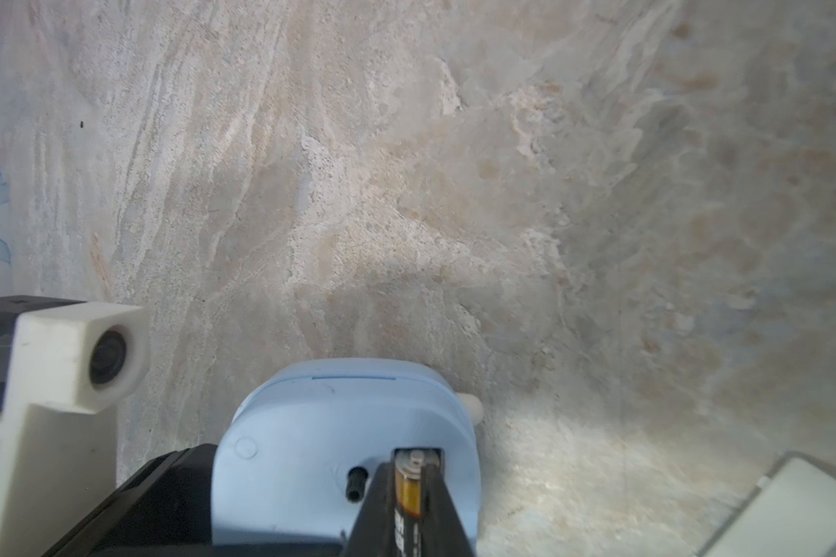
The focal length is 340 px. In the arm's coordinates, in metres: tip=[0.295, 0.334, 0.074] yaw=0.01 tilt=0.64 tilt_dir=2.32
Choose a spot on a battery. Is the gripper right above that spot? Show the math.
Battery: at (409, 459)
Where the gripper would land: (441, 454)
Gap right in the image ~ -0.005 m
Gap up in the image ~ 0.003 m
Image right, in the arm's axes = (cos(yaw), sin(yaw)) = (cos(0.01), sin(0.01)) = (1.000, 0.010)
Image up, in the arm's axes = (-sin(yaw), cos(yaw)) = (-0.010, 1.000)
Move = gap right * image right + gap up * image up = -0.005 * (1.000, 0.010) + 0.003 * (-0.010, 1.000) = (-0.005, 0.003) m
Target = tip + move = (0.295, 0.334) + (-0.005, 0.003) = (0.290, 0.337) m
Distance to move = sqrt((-0.005)**2 + 0.003**2) = 0.006 m
Lined up (within 0.02 m)? 0.006 < 0.02, so yes
